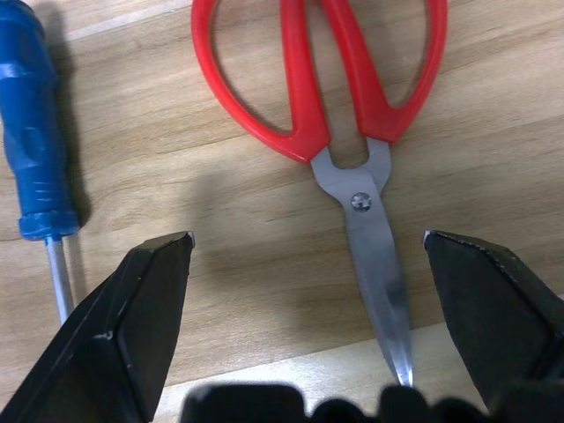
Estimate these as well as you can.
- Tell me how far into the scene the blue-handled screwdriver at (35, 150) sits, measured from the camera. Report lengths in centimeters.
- 11.9 centimeters.
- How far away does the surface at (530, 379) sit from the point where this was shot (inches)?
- 2.5 inches.
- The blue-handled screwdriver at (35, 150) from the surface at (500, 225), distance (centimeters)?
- 16.1 centimeters.
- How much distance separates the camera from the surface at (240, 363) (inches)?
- 4.7 inches.
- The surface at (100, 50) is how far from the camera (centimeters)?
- 14.0 centimeters.
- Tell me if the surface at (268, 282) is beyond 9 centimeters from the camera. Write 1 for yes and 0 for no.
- 1
